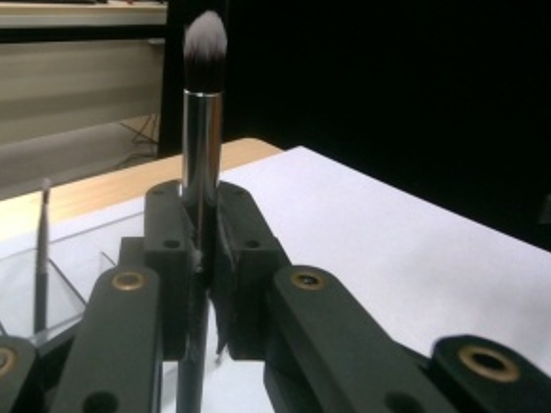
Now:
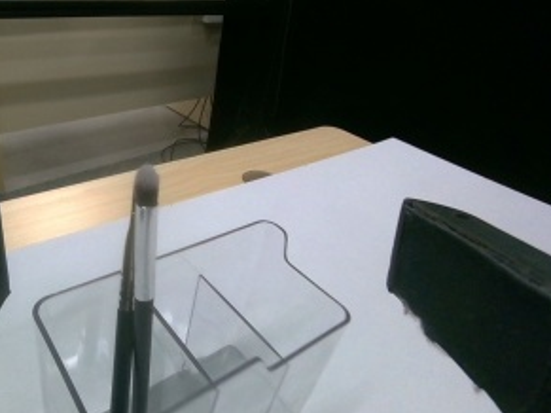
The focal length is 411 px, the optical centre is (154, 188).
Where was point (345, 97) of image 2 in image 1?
[278, 111]
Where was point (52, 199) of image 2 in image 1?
out of view
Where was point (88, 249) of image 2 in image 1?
[28, 247]
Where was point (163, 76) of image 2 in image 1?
[113, 95]
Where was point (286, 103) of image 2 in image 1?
[228, 117]
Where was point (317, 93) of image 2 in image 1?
[253, 108]
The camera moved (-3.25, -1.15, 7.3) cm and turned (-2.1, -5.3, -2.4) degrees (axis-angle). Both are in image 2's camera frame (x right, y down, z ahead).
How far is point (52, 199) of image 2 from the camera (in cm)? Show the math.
Same point in image 1: out of view, so can't triangulate
Depth by eye ~ 42.3 cm
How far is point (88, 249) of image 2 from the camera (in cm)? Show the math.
Same point in image 1: (28, 247)
Lens distortion: small
Without the rotation = (28, 247) rotated by (2.1, 5.3, 2.4) degrees = (67, 226)
Parallax in y = 226 - 249 = -23 px
Pixels from centre = 226 - 188 = 38 px
Depth = (focal length * move down - pixels from centre * move ahead) / parallax = (411 * (-1.15) - 38 * 7.3) / (-23) = (-472.65 - 277.4) / (-23) = -750.05 / (-23) = 32.6 cm
